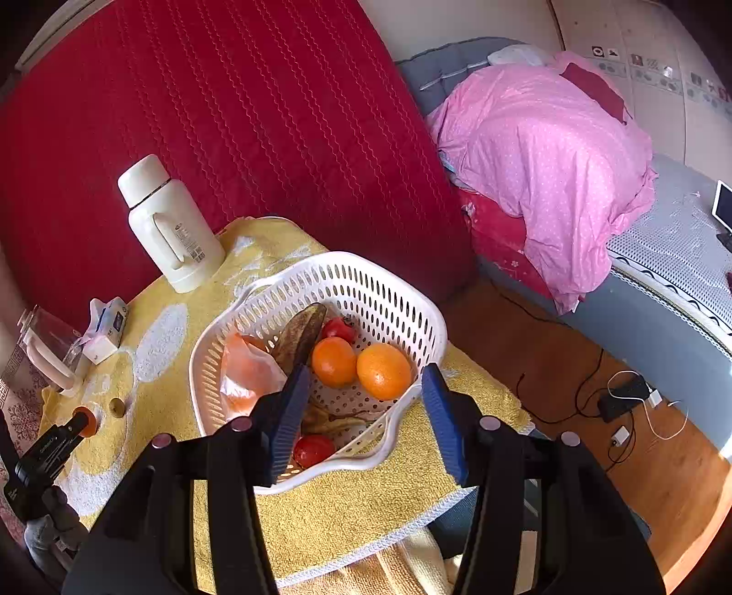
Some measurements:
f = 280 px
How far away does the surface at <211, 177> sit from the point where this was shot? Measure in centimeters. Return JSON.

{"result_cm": 72.0}

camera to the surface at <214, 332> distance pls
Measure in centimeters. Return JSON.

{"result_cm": 21.4}

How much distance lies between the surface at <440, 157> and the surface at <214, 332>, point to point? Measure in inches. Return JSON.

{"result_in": 46.4}

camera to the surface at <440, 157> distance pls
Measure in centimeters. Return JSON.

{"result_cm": 108.2}

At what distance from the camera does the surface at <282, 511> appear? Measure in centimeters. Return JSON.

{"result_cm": 15.4}

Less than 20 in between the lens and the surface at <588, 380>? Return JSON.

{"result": false}

